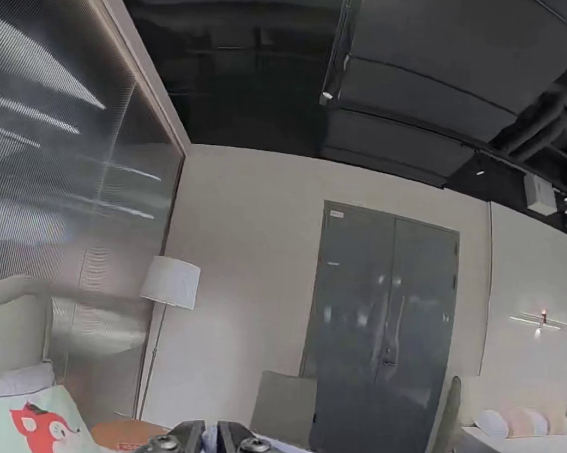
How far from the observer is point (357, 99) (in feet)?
7.209

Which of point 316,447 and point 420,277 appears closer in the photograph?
point 316,447

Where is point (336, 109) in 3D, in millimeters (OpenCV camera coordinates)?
(431, -922, 2355)

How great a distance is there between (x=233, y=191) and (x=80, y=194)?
1633 millimetres

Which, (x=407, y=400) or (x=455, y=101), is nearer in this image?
(x=455, y=101)

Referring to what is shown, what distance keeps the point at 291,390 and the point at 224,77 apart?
10.647 feet

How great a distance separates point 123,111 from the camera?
5.565 ft

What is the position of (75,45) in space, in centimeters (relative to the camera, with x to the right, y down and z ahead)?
(-90.1, -94.0, 111.6)

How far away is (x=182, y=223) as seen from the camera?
273.6 cm

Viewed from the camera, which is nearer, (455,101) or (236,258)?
(455,101)

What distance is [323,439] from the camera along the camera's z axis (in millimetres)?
2273

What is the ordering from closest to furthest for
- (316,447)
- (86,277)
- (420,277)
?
(86,277) → (316,447) → (420,277)

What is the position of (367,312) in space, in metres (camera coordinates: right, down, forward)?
(0.765, 0.728, 2.635)

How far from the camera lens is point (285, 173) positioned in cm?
296.6

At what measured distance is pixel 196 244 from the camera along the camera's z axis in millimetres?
2683

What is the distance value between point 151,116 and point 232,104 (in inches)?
50.10

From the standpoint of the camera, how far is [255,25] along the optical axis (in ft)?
7.829

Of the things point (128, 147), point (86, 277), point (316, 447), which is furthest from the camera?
point (316, 447)

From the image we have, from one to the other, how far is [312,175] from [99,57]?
207.8 cm

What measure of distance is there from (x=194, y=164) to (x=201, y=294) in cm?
128.2

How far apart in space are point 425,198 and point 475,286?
998mm

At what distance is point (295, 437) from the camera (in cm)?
155.5

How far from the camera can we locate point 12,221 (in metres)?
0.861
